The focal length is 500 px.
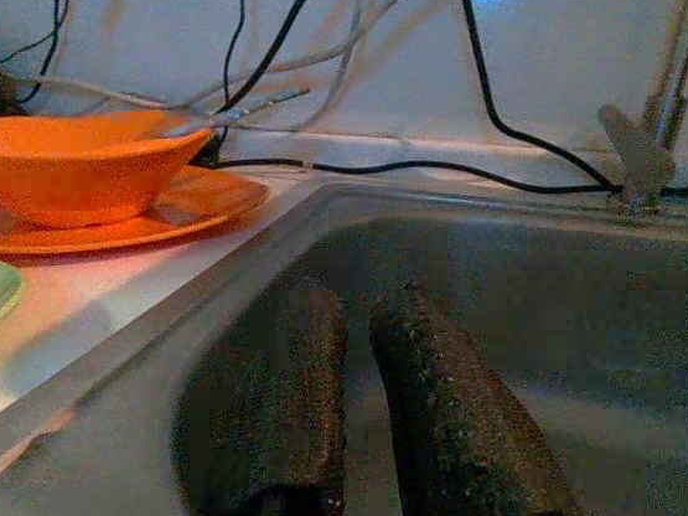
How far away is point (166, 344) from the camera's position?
7.71 inches

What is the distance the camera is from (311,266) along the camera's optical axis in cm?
31.7

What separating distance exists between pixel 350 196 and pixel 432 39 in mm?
155

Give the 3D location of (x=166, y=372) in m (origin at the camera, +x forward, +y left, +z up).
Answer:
(0.181, 0.066, -0.043)

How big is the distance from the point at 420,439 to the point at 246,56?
46.8cm

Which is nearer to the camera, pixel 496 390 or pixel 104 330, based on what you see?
pixel 496 390

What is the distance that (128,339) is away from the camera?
197 millimetres

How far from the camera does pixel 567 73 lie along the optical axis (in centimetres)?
41.5

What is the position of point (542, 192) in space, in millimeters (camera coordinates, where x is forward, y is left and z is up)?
(433, -171, 56)

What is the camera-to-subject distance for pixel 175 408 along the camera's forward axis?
0.17 m

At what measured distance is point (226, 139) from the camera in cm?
50.3

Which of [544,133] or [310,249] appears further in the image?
[544,133]

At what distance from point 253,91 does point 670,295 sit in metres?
0.39

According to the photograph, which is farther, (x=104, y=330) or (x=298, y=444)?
(x=104, y=330)

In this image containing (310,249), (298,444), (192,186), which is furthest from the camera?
(192,186)

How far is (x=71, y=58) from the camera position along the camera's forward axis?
53.4cm

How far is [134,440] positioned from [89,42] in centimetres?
51.5

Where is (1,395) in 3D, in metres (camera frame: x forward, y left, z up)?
(0.166, 0.119, -0.048)

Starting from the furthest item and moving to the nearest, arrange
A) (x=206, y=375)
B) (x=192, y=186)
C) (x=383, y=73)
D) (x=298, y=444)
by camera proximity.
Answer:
(x=383, y=73) → (x=192, y=186) → (x=206, y=375) → (x=298, y=444)

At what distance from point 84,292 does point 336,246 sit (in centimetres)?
16.5

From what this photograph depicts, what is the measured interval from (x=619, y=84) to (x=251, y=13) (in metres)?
0.32

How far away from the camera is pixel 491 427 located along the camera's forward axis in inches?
2.43

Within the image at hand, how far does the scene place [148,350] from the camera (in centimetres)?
19.1
